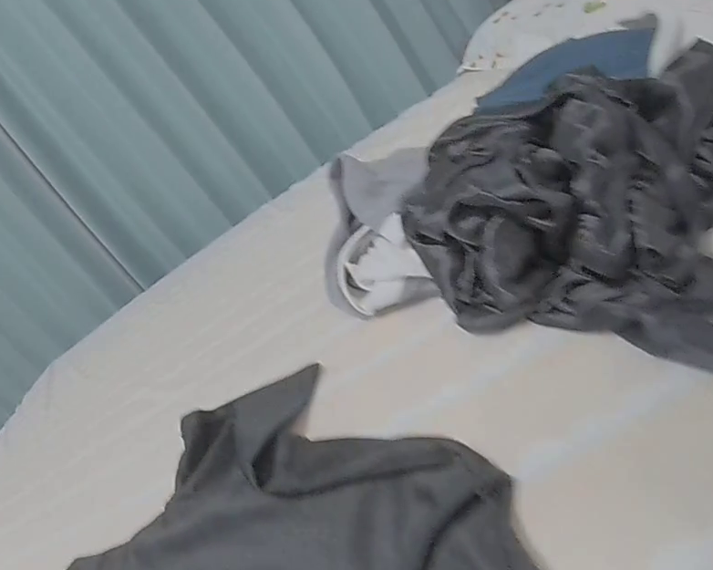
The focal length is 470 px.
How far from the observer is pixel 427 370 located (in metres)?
0.316

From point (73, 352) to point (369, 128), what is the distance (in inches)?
45.75

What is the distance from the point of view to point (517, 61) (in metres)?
0.852

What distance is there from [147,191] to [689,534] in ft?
5.473

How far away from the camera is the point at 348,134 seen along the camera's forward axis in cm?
152.4

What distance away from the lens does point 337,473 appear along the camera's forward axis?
25.6cm

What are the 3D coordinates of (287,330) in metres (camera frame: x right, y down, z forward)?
(-0.073, 0.048, 0.496)

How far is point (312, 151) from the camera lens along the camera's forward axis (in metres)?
1.536

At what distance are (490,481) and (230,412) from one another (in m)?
0.236

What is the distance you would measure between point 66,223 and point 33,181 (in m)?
0.193

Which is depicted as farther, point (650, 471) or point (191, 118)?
point (191, 118)

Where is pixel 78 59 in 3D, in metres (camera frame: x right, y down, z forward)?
(-0.867, -0.760, 1.326)

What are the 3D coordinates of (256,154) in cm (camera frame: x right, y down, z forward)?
(-31.8, -43.1, 152.0)

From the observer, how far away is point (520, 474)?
21.0 cm

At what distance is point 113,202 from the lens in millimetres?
1527

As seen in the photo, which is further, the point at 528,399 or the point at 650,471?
the point at 528,399

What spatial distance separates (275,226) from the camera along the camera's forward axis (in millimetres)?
944

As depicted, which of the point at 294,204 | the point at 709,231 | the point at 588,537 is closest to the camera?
the point at 588,537

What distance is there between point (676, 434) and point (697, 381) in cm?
3.2

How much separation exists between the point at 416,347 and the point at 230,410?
0.161m

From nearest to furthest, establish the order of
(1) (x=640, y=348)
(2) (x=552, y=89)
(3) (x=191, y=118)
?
(1) (x=640, y=348), (2) (x=552, y=89), (3) (x=191, y=118)

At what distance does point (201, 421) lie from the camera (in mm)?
361
